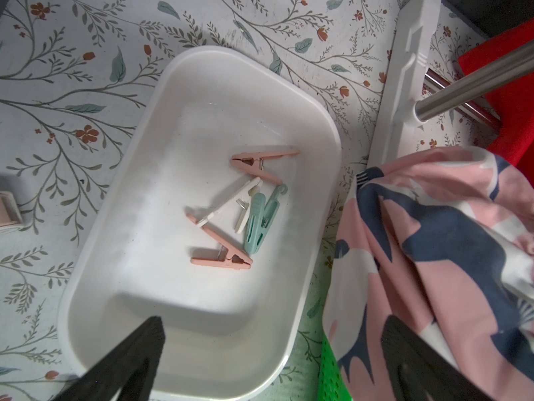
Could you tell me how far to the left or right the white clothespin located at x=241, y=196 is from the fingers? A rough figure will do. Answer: 3 cm left
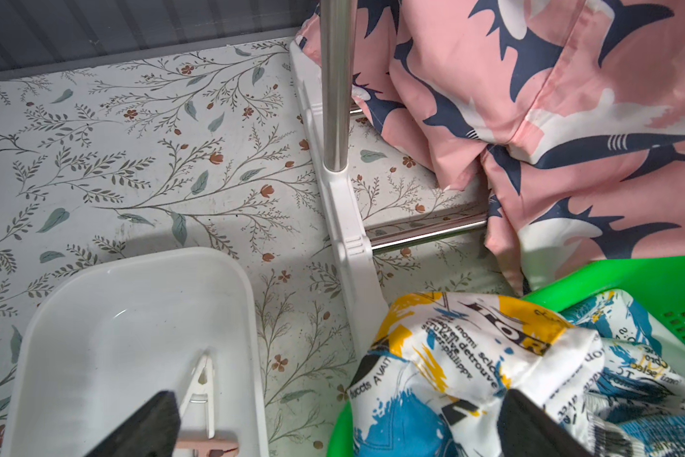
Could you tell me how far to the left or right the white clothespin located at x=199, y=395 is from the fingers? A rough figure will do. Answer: 11 cm left
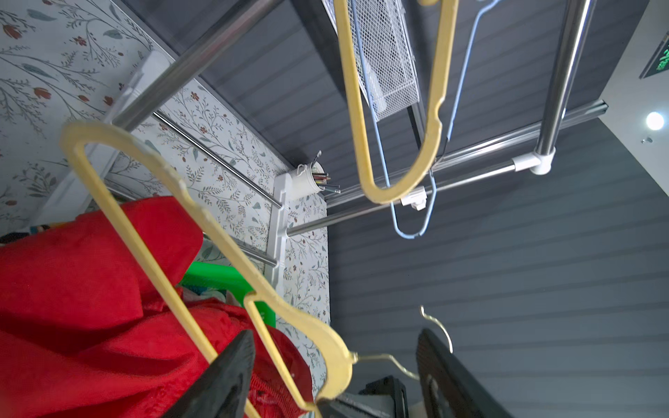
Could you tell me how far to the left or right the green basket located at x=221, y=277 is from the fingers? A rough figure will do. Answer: 18 cm left
